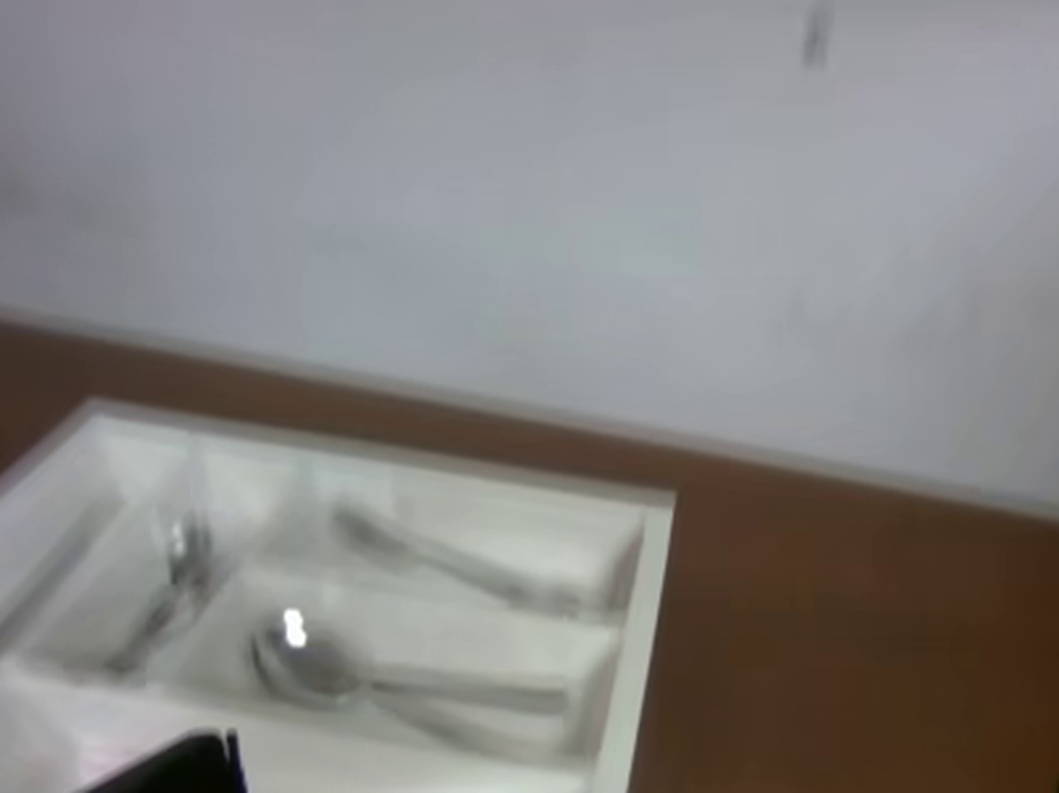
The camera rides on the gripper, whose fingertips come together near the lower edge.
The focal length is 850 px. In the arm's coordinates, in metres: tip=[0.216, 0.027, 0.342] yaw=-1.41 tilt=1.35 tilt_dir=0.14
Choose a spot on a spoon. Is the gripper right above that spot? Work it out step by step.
Spoon: at (314, 674)
Where the gripper would land: below the picture
Gap right in the picture ~ -0.157 m
Gap up in the picture ~ 0.261 m
Picture right, in the arm's axes = (cos(yaw), sin(yaw)) = (cos(-1.41), sin(-1.41)) = (0.160, -0.987)
Picture up, in the arm's axes = (-sin(yaw), cos(yaw)) = (0.987, 0.160)
Move = gap right * picture right + gap up * picture up = -0.157 * (0.160, -0.987) + 0.261 * (0.987, 0.160) = (0.232, 0.197) m
Goal = tip + move = (0.216, 0.027) + (0.232, 0.197) = (0.448, 0.224) m
Distance to move = sqrt(0.232**2 + 0.197**2) = 0.304 m
Lined up (within 0.02 m)? 0.304 >= 0.02, so no
